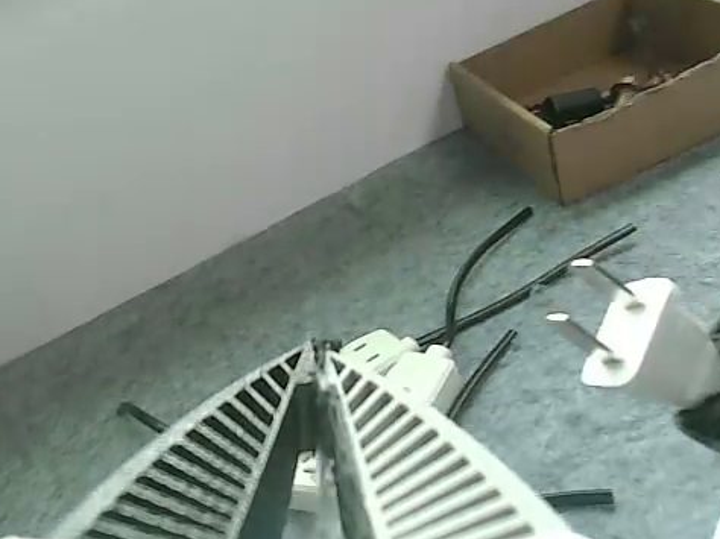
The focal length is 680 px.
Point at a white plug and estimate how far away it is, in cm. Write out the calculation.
Location: (652, 351)
Endpoints: (640, 396), (668, 279)
Size in the image = sqrt((668 - 640)^2 + (396 - 279)^2) = 120 px
True size ≈ 2.3 cm
Depth = focal length * true size / size in the image = 680 * 2.3 / 120 = 13.0 cm
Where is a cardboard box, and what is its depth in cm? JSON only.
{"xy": [574, 158], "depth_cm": 38.0}
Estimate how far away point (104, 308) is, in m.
0.497
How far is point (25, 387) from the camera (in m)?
0.457
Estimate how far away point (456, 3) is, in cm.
48.0
